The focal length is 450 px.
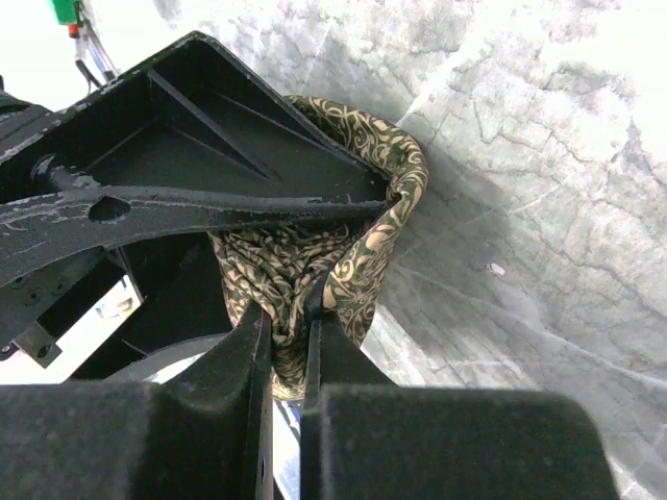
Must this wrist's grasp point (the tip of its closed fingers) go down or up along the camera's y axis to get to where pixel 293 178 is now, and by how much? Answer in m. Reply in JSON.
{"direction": "up", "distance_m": 0.038}

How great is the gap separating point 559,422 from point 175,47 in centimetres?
13.8

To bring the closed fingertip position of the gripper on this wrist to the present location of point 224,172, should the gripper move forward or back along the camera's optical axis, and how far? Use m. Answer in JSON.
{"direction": "back", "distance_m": 0.022}

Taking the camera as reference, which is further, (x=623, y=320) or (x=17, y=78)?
(x=17, y=78)

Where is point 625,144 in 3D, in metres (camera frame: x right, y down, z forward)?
(0.051, -0.019, 0.081)

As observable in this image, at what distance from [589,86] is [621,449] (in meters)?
0.084

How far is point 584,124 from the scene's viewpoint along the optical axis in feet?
0.282

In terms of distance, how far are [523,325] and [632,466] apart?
0.039 metres

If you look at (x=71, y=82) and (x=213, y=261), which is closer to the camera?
(x=213, y=261)

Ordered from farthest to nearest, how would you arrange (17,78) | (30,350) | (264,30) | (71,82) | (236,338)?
(71,82)
(17,78)
(264,30)
(30,350)
(236,338)

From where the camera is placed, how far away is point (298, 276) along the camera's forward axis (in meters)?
0.127

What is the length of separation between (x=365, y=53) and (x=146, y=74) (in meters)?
0.063

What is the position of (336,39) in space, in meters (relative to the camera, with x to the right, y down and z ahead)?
(0.001, -0.066, 0.141)

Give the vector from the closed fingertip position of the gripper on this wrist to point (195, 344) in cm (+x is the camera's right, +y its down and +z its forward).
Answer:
(-4.3, 2.0, 2.9)

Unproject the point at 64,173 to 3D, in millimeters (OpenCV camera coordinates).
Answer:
(-67, -19, 108)

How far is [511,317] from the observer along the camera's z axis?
0.123 metres

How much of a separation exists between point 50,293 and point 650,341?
0.163m

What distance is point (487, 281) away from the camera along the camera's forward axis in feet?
0.414

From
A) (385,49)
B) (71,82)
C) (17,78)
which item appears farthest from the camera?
(71,82)

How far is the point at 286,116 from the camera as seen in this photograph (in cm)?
13.7

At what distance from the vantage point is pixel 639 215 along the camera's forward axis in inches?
3.30

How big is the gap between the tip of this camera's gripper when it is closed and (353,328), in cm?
2.5

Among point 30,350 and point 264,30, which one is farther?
point 264,30

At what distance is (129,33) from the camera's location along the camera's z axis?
406 mm

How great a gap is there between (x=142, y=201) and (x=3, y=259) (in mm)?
34

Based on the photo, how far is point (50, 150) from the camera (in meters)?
0.110

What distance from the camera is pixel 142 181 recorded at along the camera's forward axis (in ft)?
0.398
